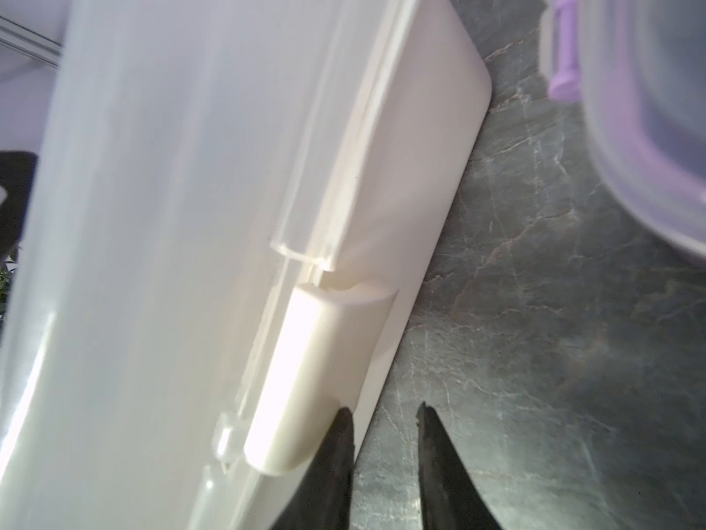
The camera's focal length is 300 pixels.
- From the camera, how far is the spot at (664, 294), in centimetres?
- 8.0cm
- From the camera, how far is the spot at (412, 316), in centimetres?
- 14.9cm
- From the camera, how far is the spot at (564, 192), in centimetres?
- 10.4cm
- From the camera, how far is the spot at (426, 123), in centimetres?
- 10.6cm
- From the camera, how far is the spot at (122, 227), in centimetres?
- 7.2cm
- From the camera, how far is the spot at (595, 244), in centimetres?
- 9.5cm
